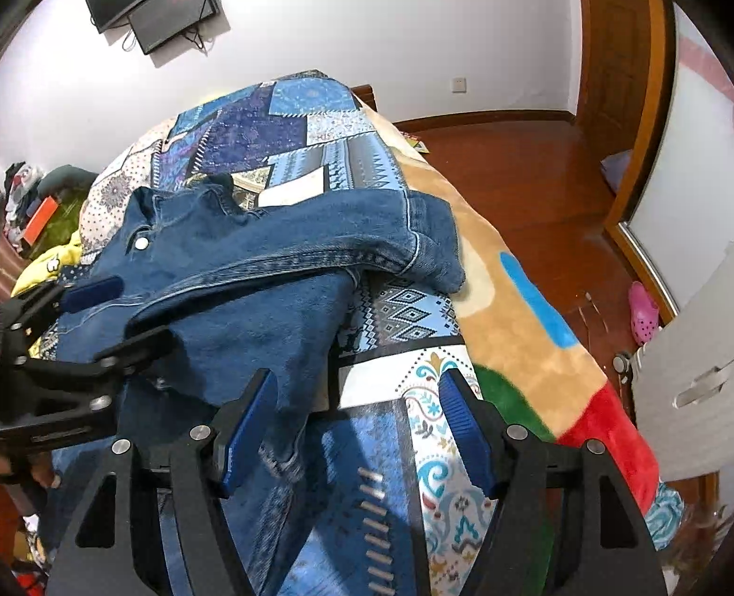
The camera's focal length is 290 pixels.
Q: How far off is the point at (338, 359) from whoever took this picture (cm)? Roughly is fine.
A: ~18 cm
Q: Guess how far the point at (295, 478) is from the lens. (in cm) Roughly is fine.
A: ~13 cm
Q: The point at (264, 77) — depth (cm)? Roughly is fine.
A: ~104 cm
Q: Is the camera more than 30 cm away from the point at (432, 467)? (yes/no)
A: no
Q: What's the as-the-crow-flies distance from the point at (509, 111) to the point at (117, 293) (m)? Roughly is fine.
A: ~1.99 m
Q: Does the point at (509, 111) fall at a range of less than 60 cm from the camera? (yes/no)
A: no
